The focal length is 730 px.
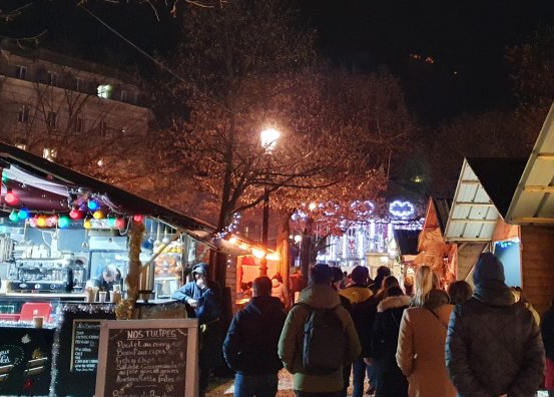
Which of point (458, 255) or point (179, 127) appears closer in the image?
point (458, 255)

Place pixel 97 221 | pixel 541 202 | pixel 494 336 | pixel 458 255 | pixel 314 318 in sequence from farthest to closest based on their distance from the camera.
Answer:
pixel 458 255 > pixel 97 221 > pixel 541 202 > pixel 314 318 > pixel 494 336

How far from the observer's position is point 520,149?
3352 centimetres

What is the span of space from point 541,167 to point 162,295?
11422 millimetres

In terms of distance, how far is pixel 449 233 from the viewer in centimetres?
1618

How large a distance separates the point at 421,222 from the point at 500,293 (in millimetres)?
37926

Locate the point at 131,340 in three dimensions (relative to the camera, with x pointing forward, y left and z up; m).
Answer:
(6.57, 1.23, -1.21)

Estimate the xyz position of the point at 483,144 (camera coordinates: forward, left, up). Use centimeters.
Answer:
(3900, -1120, 289)

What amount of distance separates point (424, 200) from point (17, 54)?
958 inches

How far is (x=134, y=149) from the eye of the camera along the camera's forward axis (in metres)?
30.7

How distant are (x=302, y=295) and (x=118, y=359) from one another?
165cm

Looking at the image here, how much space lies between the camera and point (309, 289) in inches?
252

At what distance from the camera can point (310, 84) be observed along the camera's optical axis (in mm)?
25273

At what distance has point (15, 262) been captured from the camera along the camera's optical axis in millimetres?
16975

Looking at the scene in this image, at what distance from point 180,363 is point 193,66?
17487mm

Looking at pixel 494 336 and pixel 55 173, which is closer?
pixel 494 336

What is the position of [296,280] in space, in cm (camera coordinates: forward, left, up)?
(1648, -44, -179)

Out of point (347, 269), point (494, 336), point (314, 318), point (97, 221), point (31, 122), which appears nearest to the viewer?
point (494, 336)

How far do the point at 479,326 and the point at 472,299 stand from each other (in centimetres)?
21

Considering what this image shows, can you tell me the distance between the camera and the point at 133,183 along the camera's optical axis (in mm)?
29045

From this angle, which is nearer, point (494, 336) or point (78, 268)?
point (494, 336)

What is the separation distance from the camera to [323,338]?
20.3ft

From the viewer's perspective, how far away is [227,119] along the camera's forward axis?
23.0 metres
